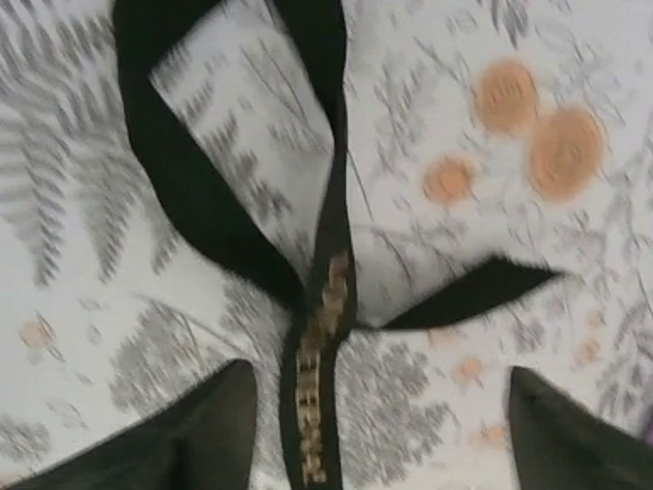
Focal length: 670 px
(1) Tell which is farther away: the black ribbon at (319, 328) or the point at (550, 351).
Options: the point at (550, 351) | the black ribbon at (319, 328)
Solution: the point at (550, 351)
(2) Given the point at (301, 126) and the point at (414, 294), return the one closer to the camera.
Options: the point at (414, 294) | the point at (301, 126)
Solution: the point at (301, 126)
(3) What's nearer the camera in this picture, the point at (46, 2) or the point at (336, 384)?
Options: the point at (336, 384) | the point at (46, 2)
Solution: the point at (46, 2)
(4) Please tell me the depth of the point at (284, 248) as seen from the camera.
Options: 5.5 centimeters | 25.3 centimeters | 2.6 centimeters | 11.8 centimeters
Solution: 25.3 centimeters
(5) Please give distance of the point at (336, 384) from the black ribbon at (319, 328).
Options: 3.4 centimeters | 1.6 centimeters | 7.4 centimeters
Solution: 3.4 centimeters
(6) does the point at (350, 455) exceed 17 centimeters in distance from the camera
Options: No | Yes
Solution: Yes
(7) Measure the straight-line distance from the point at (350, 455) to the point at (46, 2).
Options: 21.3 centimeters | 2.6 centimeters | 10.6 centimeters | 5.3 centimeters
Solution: 21.3 centimeters
